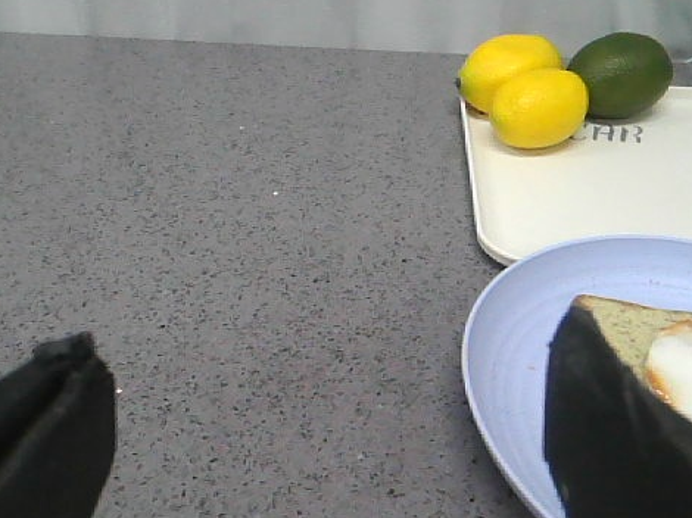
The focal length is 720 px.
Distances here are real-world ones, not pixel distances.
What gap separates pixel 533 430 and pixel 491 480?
0.105ft

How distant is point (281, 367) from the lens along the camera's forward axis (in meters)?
0.36

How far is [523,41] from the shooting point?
56.8cm

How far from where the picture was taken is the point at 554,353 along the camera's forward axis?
0.11 meters

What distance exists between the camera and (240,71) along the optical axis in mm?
665

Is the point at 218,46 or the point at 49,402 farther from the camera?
the point at 218,46

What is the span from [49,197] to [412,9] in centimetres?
39.3

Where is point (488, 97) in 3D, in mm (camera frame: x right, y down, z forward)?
(111, -126, 559)

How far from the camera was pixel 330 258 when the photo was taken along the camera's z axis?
1.435 feet

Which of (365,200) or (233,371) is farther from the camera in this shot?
(365,200)

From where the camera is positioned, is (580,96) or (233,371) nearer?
(233,371)

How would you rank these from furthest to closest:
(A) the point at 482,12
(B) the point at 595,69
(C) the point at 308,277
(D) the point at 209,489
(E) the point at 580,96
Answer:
(A) the point at 482,12 > (B) the point at 595,69 > (E) the point at 580,96 > (C) the point at 308,277 > (D) the point at 209,489

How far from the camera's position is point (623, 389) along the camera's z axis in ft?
0.30

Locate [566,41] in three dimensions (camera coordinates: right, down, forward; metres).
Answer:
(0.217, -0.214, 0.707)

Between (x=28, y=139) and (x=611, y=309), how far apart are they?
1.421 ft

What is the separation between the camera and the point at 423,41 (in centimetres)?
71.3

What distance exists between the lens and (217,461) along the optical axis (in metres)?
0.32

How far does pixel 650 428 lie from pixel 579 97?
1.568 feet

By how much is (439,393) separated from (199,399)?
11.5 cm

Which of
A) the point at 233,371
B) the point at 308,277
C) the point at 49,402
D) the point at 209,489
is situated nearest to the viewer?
the point at 49,402

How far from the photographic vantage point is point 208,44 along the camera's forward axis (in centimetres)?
71.4

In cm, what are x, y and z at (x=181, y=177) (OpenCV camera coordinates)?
(-11.6, -5.8, 50.9)

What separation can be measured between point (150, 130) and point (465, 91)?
252 millimetres
